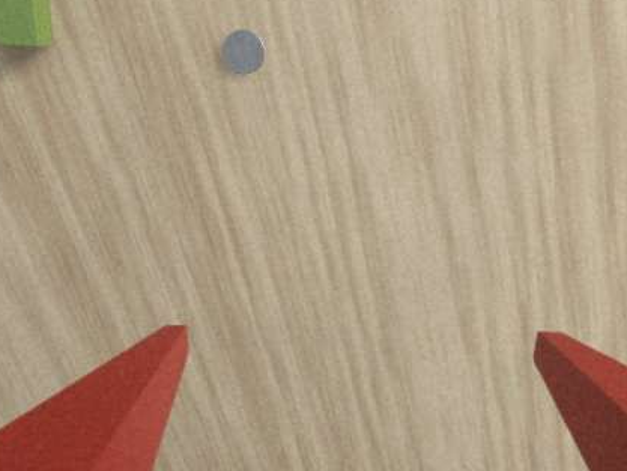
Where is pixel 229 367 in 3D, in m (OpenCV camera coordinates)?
(-0.045, 0.071, 0.288)

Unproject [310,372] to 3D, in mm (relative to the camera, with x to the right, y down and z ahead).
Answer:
(-2, 72, 287)

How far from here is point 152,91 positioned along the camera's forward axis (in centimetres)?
24.0

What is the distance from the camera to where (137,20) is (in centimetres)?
23.0

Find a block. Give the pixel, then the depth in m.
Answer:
(12,5), 0.215 m

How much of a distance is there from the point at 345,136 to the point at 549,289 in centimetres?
12.3

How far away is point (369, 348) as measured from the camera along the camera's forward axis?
0.922 feet

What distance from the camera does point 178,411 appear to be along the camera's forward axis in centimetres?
29.9

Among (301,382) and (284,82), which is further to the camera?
(301,382)

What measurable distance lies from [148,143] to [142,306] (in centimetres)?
8.5

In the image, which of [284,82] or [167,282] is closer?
[284,82]

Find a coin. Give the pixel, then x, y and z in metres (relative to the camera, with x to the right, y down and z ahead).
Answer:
(244,51), at (-0.030, -0.078, 0.231)

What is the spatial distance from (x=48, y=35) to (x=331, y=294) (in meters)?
0.17

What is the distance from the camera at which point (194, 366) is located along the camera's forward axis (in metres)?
0.29

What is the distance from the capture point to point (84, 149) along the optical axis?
9.84 inches

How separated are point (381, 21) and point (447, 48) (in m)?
0.03

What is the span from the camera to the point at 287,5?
0.23 meters

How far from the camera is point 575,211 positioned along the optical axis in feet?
0.83
